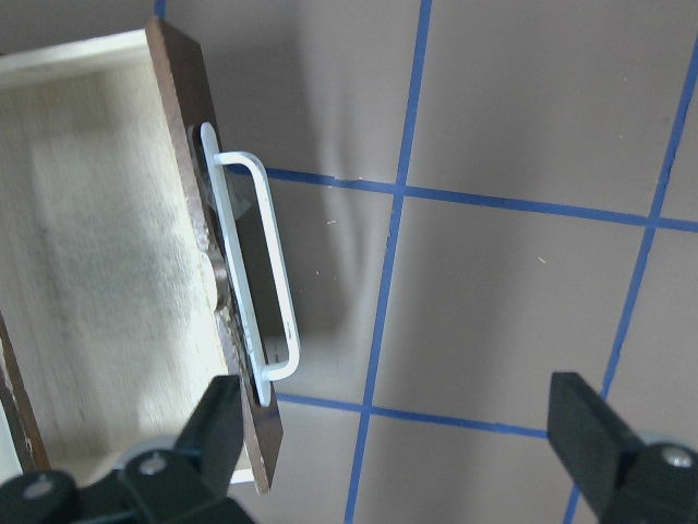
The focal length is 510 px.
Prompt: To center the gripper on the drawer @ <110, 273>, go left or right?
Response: left

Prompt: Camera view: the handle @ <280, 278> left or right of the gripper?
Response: left

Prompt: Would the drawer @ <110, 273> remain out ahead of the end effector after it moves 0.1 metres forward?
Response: yes

